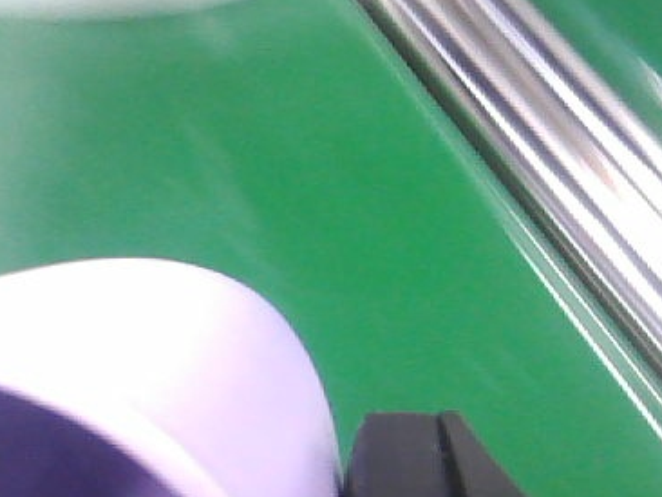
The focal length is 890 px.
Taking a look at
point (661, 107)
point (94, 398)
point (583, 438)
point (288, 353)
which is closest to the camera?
point (94, 398)

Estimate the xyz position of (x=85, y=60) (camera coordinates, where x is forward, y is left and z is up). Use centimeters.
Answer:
(46.3, 12.7, 9.8)

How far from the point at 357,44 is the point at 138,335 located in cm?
39.3

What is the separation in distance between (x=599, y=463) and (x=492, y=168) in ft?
0.477

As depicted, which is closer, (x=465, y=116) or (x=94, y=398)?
(x=94, y=398)

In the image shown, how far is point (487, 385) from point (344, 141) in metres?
0.139

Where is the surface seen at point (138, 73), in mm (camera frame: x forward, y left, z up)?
(458, 99, 90)

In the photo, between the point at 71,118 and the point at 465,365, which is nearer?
the point at 465,365

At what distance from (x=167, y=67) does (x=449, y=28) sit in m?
0.149

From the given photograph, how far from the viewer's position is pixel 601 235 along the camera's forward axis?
0.409 meters

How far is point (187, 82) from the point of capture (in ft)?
1.494

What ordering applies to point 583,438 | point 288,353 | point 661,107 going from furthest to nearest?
point 661,107 → point 583,438 → point 288,353

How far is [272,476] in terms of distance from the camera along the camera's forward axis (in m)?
0.084

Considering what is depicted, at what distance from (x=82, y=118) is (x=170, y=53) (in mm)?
58

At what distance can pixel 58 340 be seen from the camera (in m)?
0.085

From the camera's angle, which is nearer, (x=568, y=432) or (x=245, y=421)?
(x=245, y=421)

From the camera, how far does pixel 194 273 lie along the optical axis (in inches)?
4.99

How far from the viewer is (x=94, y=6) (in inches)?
18.82

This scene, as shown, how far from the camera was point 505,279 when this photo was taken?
398 millimetres

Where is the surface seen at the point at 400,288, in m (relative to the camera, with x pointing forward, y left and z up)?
(0.397, -0.031, -0.018)

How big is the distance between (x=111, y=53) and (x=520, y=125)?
0.213 metres

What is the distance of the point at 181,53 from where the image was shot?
46.4 cm

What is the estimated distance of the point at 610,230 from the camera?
410 millimetres
